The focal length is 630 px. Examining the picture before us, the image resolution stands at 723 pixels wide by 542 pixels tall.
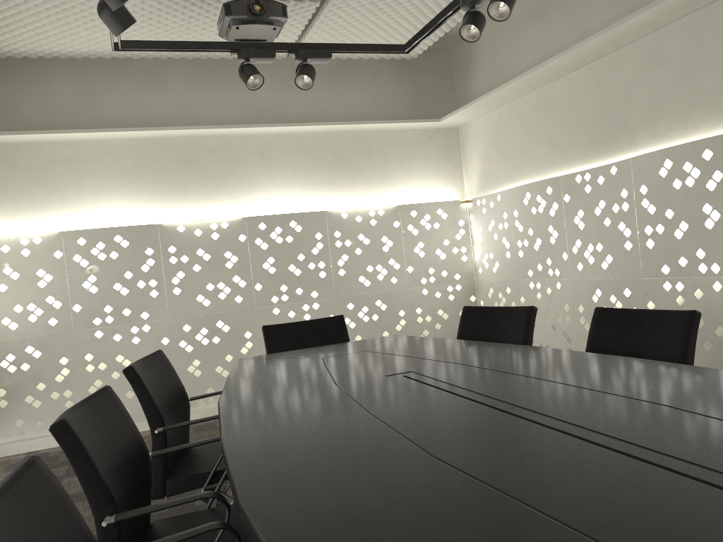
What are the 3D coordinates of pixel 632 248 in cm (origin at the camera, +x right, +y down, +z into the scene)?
(148, -12, 341)

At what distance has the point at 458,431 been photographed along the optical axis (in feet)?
4.13

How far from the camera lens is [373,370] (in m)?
2.04

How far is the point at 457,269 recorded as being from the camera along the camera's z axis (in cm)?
502

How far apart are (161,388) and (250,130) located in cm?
264

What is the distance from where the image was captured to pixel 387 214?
4824 millimetres

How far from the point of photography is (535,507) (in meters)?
0.86

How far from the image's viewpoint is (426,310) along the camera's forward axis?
492 centimetres

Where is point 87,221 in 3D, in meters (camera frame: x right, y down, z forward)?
(-1.86, -0.33, 4.24)

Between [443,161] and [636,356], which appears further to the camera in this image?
[443,161]

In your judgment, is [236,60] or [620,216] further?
[236,60]

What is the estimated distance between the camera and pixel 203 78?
4509 millimetres

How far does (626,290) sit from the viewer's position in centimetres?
359

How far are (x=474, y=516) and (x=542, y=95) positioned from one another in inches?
147

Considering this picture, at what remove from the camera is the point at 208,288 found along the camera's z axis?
4495mm

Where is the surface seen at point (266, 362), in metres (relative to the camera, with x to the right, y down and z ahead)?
(-0.38, 0.36, 2.48)

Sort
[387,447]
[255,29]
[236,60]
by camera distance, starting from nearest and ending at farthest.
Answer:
[387,447] < [255,29] < [236,60]

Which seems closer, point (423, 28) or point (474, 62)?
point (423, 28)

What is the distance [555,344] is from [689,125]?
1641 millimetres

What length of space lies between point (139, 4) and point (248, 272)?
1854 millimetres

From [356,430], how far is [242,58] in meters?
2.16

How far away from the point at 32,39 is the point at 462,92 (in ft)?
10.1

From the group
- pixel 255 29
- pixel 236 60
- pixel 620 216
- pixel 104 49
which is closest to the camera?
pixel 255 29
